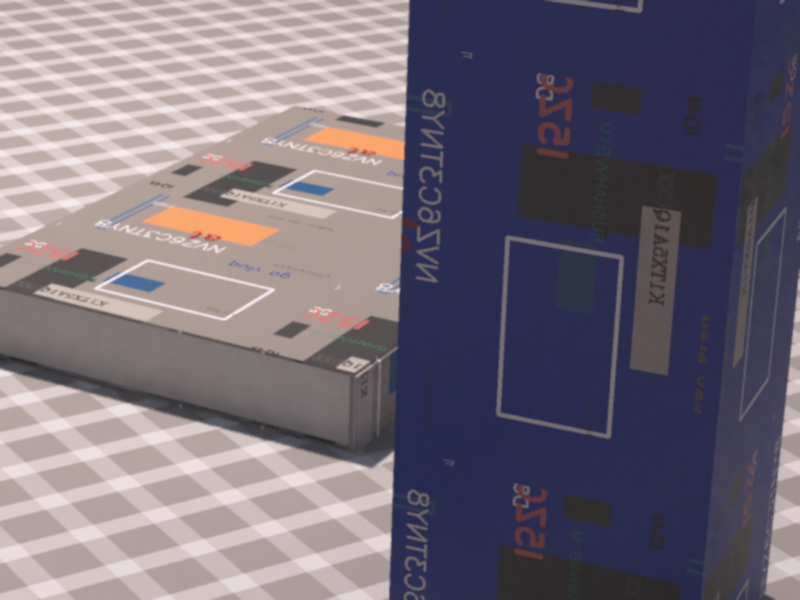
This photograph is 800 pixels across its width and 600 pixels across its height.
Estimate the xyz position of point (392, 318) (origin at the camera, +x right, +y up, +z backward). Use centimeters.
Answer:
(-0.2, -0.5, -62.5)

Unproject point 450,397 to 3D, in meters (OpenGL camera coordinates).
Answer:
(0.011, -0.021, -0.473)

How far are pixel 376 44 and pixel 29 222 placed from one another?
262mm

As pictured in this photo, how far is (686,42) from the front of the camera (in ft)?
1.399

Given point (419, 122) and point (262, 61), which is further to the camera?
point (262, 61)

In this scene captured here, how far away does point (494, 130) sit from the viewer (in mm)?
448

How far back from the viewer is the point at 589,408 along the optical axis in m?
0.461

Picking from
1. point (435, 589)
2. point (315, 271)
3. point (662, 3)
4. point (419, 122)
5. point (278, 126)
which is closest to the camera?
point (662, 3)

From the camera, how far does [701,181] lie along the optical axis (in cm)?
43.5

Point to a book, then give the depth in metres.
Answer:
(231, 282), 0.646 metres

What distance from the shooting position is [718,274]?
1.443 feet

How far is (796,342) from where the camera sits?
67.8cm

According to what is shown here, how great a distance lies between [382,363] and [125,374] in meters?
0.077

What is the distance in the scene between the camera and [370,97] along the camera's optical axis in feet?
2.953

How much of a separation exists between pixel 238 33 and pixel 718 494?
0.559 metres

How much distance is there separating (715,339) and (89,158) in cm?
41.7

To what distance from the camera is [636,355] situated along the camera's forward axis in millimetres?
453

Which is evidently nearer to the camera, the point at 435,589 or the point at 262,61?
the point at 435,589
